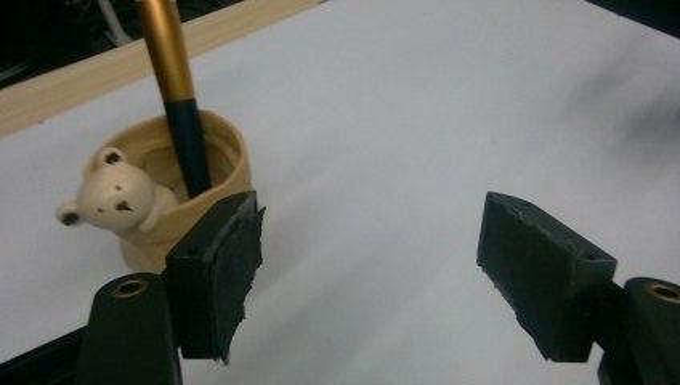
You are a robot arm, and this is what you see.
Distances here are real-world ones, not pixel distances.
distance from the spot at (x=196, y=328) to the spot at (x=424, y=286)? A rough figure will do. 180 millimetres
Please report the distance between the lens and the spot at (x=501, y=241). A rough figure will do. 90 millimetres
What's the length of the vector from the spot at (x=401, y=292) to the spot at (x=212, y=243)? A rough figure will do. 172 millimetres
